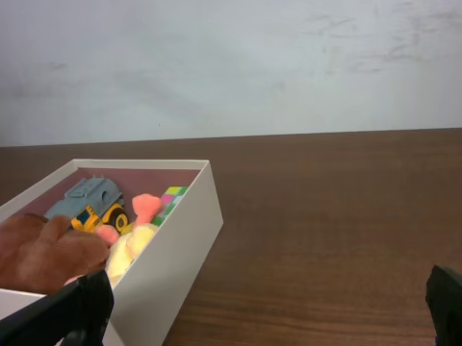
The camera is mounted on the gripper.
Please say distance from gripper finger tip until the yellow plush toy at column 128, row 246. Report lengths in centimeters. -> About 21.8 cm from the yellow plush toy at column 128, row 246.
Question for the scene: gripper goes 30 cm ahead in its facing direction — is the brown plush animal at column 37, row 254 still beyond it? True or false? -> False.
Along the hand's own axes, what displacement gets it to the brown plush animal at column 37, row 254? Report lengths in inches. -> In the end effector's own frame, reaching the brown plush animal at column 37, row 254 takes a move of 7.8 in left, 4.2 in down and 5.7 in forward.
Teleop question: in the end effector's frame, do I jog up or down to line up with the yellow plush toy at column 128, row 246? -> For pointing at the yellow plush toy at column 128, row 246, the required vertical shift in the gripper frame is down.
